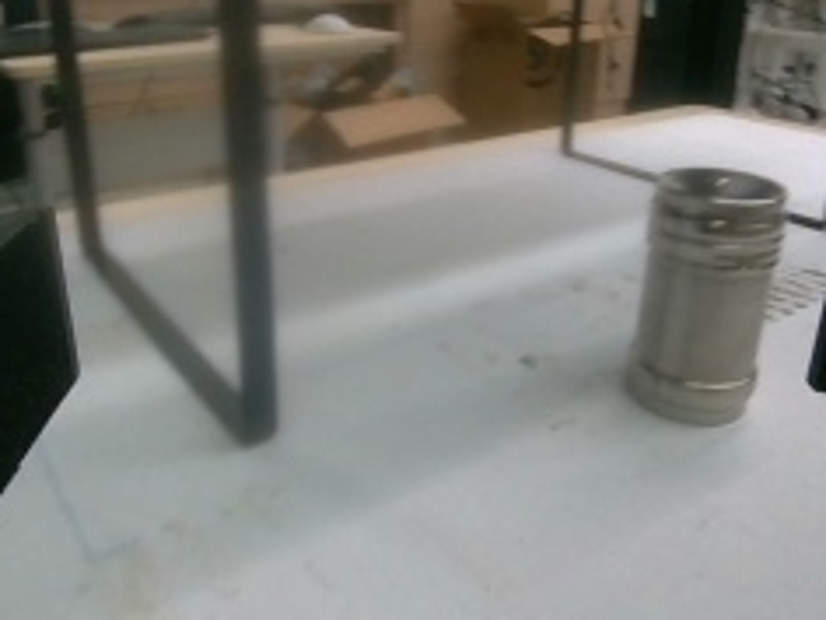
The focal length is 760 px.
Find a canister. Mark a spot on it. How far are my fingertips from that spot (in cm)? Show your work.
Where the fingertips would meet: at (429, 258), depth ≈ 11.4 cm
Canister: at (708, 295), depth ≈ 24.1 cm
Forward = object depth - fingertip depth = 24.1 - 11.4 = 12.7 cm
Right of the fingertips ≈ 9.9 cm
Down from the fingertips ≈ 2.0 cm
Total distance = √(forward² + right² + down²) = √(12.7² + 9.9² + 2.0²) = 16.2 cm
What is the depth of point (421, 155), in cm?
57.1
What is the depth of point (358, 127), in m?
2.38
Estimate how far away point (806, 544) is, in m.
0.20
